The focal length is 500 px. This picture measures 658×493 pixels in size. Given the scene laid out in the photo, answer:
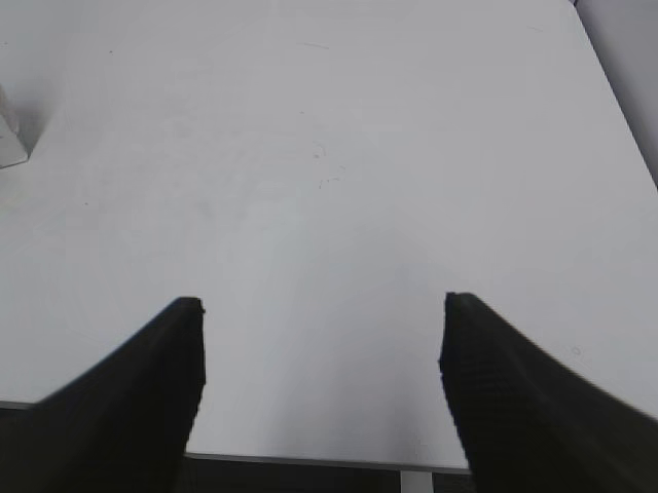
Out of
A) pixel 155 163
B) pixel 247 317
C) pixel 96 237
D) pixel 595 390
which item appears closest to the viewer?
pixel 595 390

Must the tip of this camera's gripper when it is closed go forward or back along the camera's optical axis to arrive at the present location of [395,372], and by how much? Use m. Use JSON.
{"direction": "forward", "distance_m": 0.242}

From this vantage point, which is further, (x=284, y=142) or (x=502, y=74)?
(x=502, y=74)

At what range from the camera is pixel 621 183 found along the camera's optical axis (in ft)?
1.59

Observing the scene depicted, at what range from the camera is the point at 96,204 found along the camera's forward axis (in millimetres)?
436

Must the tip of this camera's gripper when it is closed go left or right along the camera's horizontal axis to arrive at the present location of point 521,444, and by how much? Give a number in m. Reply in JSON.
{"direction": "right", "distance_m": 0.031}

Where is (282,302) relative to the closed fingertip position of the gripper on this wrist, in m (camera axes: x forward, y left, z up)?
(0.270, 0.037, -0.033)

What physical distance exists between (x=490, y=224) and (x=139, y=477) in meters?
0.41

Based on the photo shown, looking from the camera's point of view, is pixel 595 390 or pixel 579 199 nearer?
pixel 595 390

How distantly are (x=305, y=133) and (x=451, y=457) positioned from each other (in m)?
0.32

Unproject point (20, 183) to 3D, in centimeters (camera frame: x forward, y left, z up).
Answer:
(44.5, 27.2, 3.9)

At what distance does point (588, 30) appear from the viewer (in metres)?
0.66

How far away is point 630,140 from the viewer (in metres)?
0.52

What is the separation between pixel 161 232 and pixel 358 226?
166mm

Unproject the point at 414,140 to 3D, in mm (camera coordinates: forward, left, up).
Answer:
(504, -83, 88)

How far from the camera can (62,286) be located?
38.8 cm

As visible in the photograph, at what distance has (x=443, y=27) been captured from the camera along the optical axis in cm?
62.3

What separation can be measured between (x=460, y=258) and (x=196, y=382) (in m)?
0.34

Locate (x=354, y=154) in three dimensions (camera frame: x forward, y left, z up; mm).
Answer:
(488, -22, 71)

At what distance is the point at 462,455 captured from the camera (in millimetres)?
333

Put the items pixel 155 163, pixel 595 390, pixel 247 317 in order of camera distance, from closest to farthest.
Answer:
pixel 595 390 → pixel 247 317 → pixel 155 163

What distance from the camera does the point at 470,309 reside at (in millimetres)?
107

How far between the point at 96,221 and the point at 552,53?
0.53 meters

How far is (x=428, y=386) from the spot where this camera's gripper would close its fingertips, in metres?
0.26

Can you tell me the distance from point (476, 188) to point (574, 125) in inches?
5.83

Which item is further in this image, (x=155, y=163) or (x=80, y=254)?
(x=155, y=163)

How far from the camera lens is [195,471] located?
347mm
